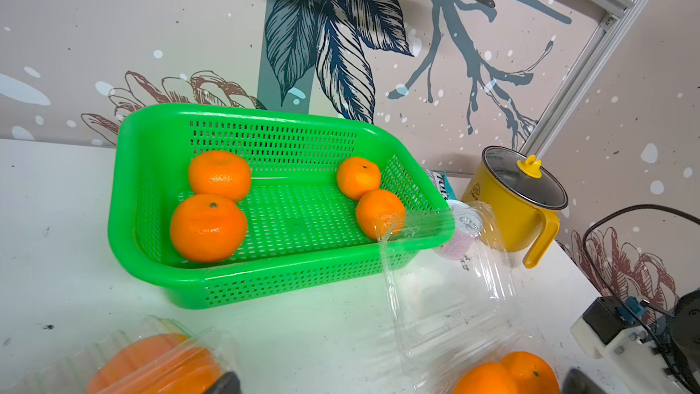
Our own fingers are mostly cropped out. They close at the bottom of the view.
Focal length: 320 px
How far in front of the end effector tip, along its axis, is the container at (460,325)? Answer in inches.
10.4in forward.

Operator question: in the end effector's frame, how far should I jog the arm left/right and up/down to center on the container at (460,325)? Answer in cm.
It's 8.5cm to the right and 26.0cm down.

